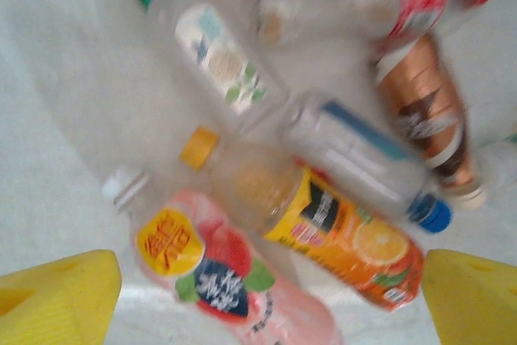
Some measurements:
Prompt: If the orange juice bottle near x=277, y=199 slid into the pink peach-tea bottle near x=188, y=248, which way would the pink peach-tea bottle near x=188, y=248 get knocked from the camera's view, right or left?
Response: Left

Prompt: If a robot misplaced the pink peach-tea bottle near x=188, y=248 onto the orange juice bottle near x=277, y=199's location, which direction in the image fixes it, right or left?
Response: Left

